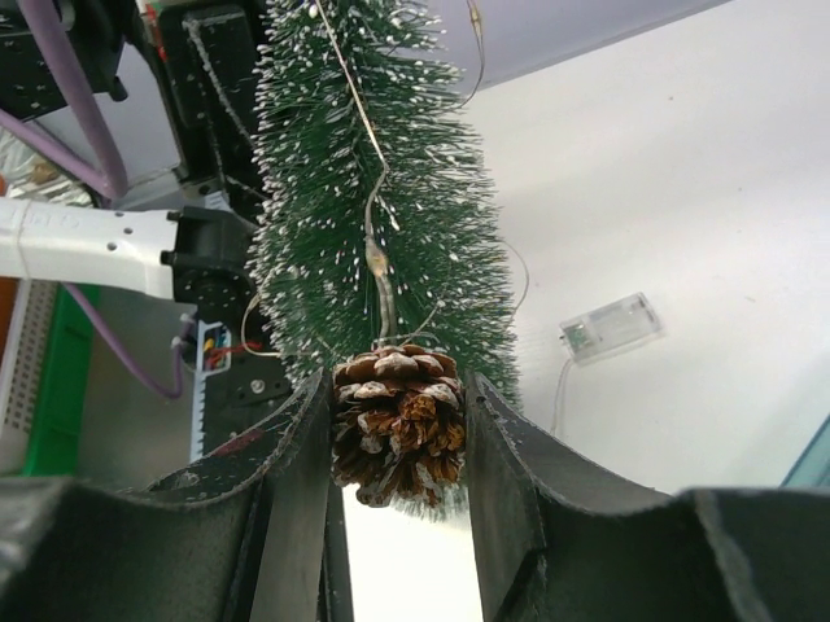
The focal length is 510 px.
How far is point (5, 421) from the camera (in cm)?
46.2
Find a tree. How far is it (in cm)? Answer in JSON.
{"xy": [431, 220], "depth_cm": 18.0}
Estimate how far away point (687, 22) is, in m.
0.590
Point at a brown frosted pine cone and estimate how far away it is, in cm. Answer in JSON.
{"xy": [398, 426], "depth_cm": 12.6}
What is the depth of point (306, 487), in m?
0.089
